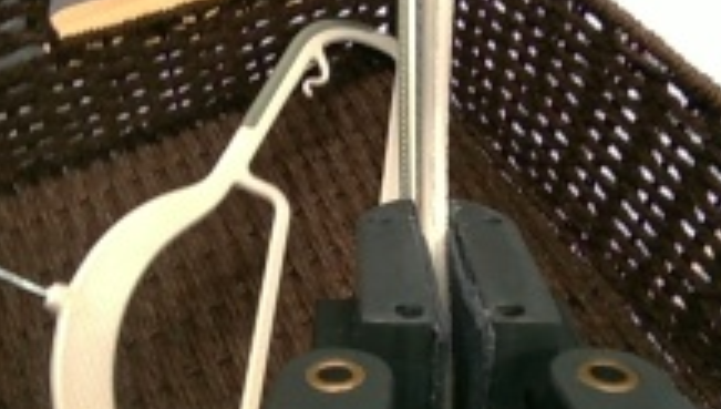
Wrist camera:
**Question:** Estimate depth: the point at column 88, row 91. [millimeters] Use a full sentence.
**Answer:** The z-distance from the camera to the point at column 88, row 91 is 332 millimeters.

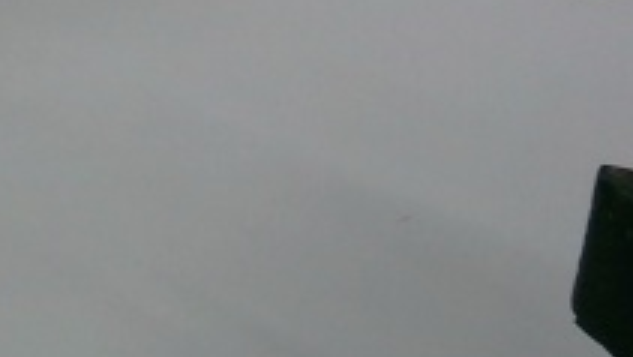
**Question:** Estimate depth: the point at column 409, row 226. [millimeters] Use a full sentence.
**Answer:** The z-distance from the camera to the point at column 409, row 226 is 265 millimeters.

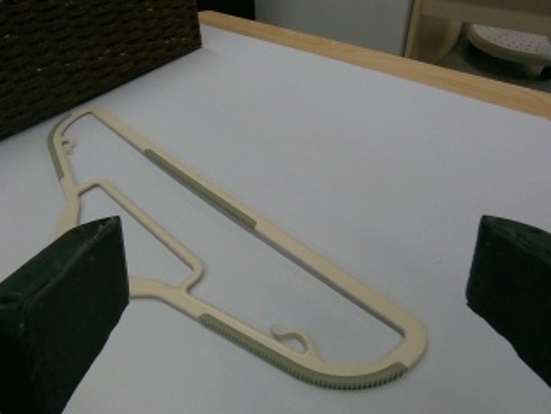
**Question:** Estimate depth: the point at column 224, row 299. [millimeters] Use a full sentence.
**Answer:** The z-distance from the camera to the point at column 224, row 299 is 241 millimeters.

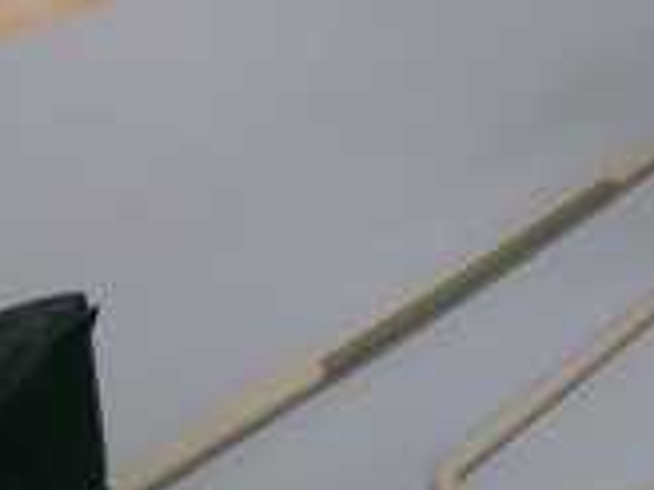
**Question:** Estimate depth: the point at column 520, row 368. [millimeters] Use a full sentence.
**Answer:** The z-distance from the camera to the point at column 520, row 368 is 278 millimeters.

